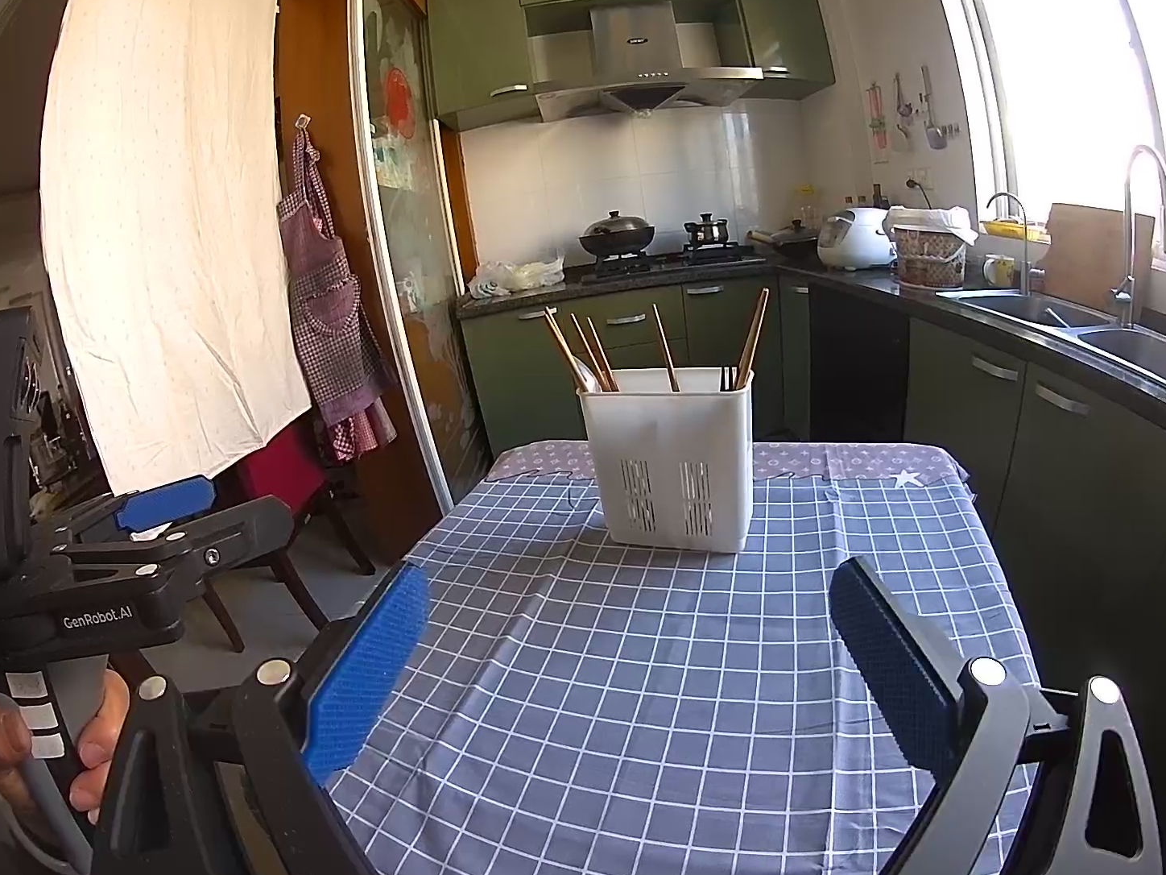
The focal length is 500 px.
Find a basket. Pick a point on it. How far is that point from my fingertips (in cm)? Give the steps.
Where the fingertips would meet: at (627, 568), depth ~ 12.9 cm
Basket: at (669, 458), depth ~ 41.4 cm
Ahead = object depth - fingertip depth = 41.4 - 12.9 = 28.5 cm
Right of the fingertips ~ 3.8 cm
Down from the fingertips ~ -1.5 cm
Distance = sqrt(ahead**2 + right**2 + down**2) = sqrt(28.5**2 + 3.8**2 + (-1.5)**2) = 28.8 cm
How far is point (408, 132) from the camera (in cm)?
143.5
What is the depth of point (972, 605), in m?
0.311
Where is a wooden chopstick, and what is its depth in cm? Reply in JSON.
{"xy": [754, 327], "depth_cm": 40.2}
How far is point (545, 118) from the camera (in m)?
1.947
